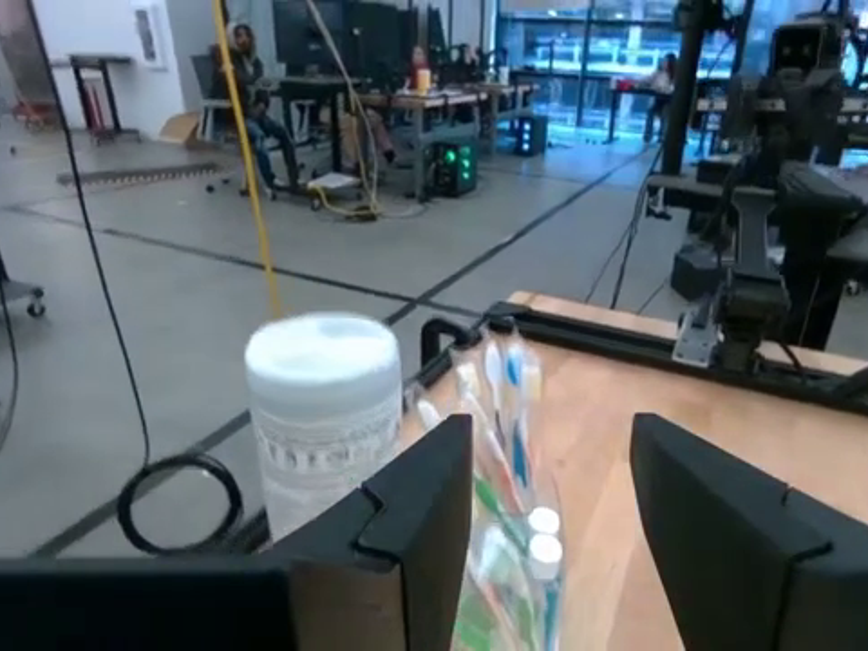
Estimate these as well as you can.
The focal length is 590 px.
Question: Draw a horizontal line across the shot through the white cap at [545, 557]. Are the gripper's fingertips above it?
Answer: Yes.

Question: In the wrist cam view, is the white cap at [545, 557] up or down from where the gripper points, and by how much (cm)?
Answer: 22.2 cm down.

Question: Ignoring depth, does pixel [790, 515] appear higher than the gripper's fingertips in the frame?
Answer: No.

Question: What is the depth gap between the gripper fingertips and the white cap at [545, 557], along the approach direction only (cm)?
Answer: Looks like 22.2 cm.

